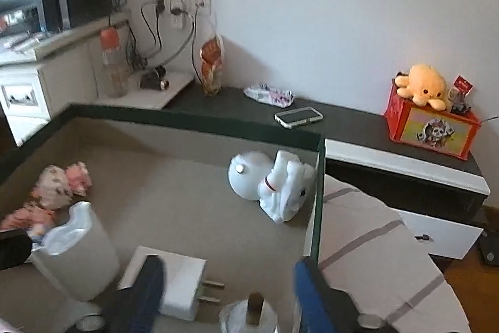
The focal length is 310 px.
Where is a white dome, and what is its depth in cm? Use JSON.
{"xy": [248, 175], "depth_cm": 24.8}
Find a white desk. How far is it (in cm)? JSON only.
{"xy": [32, 77], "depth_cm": 80.0}
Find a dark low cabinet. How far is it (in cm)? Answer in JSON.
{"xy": [360, 132], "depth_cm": 98.9}
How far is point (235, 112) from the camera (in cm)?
106.5
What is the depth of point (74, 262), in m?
0.174
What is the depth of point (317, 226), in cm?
18.9
